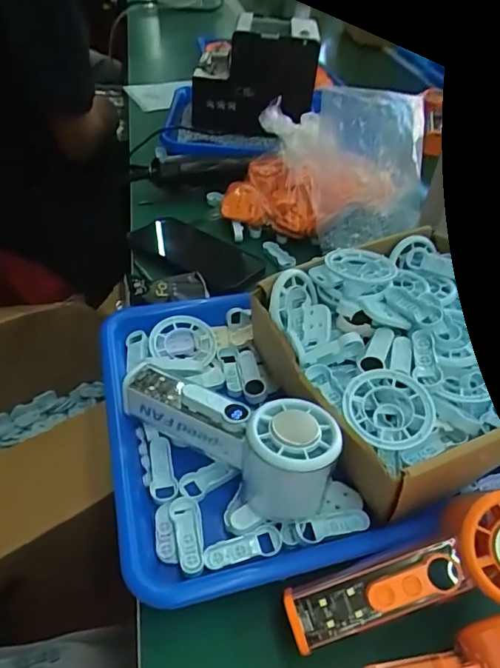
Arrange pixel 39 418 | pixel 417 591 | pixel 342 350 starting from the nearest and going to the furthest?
pixel 417 591, pixel 342 350, pixel 39 418

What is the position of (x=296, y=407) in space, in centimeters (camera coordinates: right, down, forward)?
(3.0, 4.7, 31.8)

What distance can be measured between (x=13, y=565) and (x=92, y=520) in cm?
7.9

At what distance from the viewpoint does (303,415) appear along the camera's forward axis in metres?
0.31

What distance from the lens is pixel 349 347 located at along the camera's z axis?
363 millimetres

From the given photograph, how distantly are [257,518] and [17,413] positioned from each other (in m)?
0.66

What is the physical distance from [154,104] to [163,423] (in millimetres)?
649

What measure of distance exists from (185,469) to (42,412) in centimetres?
59.4

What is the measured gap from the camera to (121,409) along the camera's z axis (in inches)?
14.52

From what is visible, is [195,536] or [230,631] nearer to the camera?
[230,631]

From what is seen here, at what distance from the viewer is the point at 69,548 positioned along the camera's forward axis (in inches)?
19.42

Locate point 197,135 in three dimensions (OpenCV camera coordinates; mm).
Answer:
(-73, -272, 692)

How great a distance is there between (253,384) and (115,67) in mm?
1332

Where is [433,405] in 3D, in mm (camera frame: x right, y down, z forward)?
(117, 45, 320)

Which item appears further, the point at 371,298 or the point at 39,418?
the point at 39,418

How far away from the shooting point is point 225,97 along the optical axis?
0.69 metres

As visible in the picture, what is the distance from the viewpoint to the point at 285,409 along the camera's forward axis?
1.037ft

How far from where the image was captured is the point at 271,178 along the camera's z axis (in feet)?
1.86

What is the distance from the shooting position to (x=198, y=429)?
1.089 ft

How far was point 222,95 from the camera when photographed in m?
0.69

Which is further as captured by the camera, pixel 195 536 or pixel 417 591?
pixel 195 536

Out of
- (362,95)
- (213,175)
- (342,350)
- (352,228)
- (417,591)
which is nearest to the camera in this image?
(417,591)

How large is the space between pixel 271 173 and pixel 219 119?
0.657 feet
